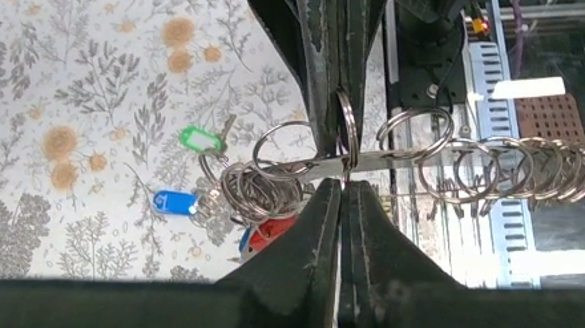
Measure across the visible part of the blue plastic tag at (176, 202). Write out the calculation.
Physical size ≈ 4.4 cm
Opposite edges: (153, 200), (195, 205)
Size in the image = √((195 - 153)² + (205 - 200)²) = 42 px
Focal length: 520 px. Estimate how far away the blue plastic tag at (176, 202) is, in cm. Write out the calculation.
Distance = focal length × physical size / size in the image = 520 × 4.4 / 42 = 54.5 cm
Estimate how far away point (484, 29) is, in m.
0.583
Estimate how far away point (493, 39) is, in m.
0.578
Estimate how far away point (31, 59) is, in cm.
61.7
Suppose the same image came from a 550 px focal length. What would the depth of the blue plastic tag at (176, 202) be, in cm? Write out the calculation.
Distance = focal length × physical size / size in the image = 550 × 4.4 / 42 = 57.6 cm
